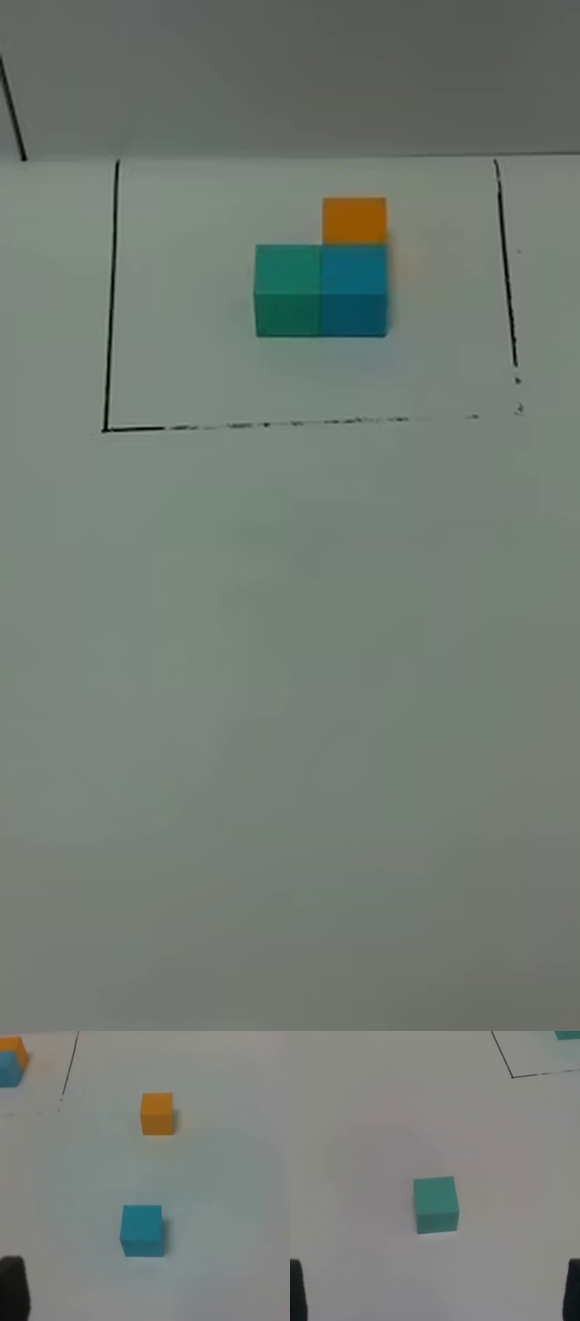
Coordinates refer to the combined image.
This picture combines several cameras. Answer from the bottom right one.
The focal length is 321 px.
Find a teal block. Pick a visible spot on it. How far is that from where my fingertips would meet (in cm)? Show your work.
Where the fingertips would meet: at (444, 1274), depth: about 10.2 cm
Teal block: at (436, 1204), depth: about 32.8 cm
Forward = object depth - fingertip depth = 32.8 - 10.2 = 22.6 cm
Right of the fingertips: about 0.6 cm
Down from the fingertips: about 1.0 cm
Total distance = sqrt(forward^2 + right^2 + down^2) = sqrt(22.6^2 + 0.6^2 + 1.0^2) = 22.6 cm
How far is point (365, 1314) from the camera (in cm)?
30.2
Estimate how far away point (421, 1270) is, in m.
0.325
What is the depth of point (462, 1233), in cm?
34.8
